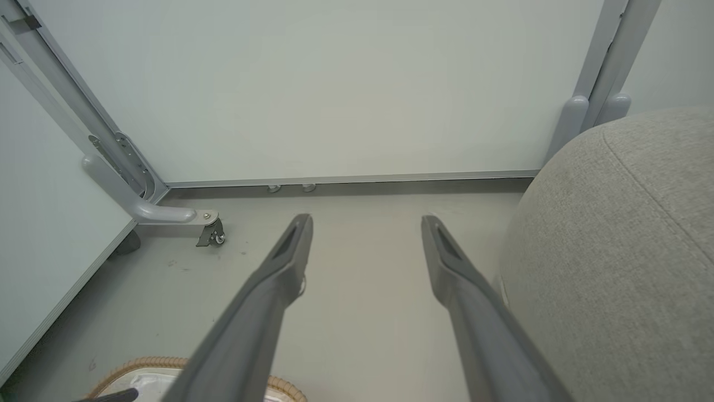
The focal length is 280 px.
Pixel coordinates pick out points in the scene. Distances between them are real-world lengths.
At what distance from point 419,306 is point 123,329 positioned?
57.2 centimetres

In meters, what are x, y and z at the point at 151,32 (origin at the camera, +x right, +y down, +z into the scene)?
(-0.361, -0.295, 0.461)

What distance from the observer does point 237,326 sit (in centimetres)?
6.5

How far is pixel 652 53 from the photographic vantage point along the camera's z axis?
388mm

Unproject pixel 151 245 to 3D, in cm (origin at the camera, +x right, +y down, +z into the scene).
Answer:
(-51.9, 11.4, 67.7)

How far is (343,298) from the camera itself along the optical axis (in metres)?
0.499

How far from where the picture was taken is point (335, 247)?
0.589 metres

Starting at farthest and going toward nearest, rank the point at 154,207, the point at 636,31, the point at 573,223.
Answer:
1. the point at 154,207
2. the point at 636,31
3. the point at 573,223

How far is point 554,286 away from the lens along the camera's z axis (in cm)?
22.7

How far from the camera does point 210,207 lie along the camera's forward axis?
2.463 feet

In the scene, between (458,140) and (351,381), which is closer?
(351,381)

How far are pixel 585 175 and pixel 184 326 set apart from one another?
639 millimetres

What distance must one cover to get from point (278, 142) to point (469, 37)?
0.406 meters

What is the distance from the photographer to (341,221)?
0.639 m

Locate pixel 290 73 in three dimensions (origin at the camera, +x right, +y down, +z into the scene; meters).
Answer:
(-0.119, -0.225, 0.485)

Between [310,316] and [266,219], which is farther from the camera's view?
[266,219]

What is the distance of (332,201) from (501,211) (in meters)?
0.390

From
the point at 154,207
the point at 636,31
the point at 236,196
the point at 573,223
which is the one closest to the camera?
the point at 573,223

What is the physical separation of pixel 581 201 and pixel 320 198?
56.5cm

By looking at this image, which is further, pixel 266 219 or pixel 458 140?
pixel 266 219

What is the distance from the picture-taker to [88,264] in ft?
1.734

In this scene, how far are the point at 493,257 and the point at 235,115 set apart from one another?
581mm

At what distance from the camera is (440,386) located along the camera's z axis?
38.0 centimetres
